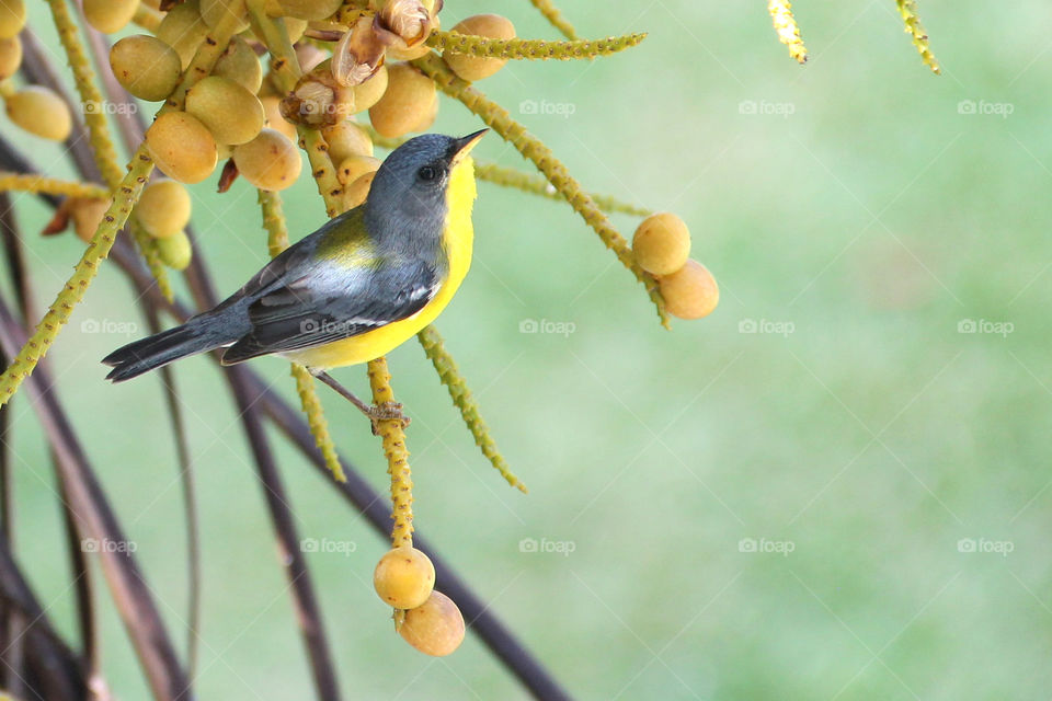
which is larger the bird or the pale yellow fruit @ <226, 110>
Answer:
the bird
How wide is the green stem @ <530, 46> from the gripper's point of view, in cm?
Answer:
0.4cm
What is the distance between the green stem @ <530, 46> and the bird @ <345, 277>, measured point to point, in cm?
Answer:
15.0cm
